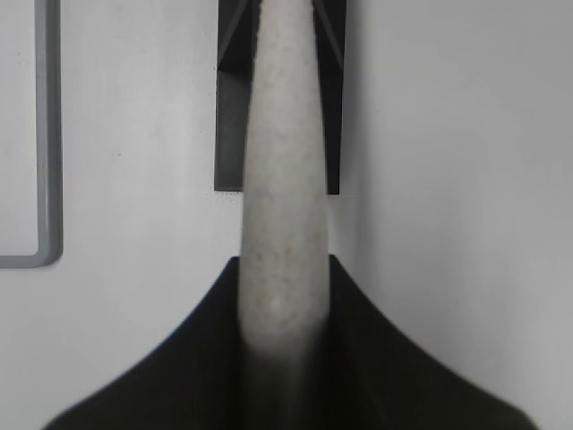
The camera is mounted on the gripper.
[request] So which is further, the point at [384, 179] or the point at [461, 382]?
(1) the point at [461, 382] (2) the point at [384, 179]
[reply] (2)
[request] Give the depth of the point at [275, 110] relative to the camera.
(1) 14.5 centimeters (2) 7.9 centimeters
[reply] (2)
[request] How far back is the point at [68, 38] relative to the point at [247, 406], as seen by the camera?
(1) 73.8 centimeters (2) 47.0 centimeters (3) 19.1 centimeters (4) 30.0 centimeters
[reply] (3)
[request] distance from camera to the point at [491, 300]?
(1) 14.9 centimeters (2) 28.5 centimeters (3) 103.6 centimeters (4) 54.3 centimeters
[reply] (2)
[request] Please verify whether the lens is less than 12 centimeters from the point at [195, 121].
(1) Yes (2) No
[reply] (2)
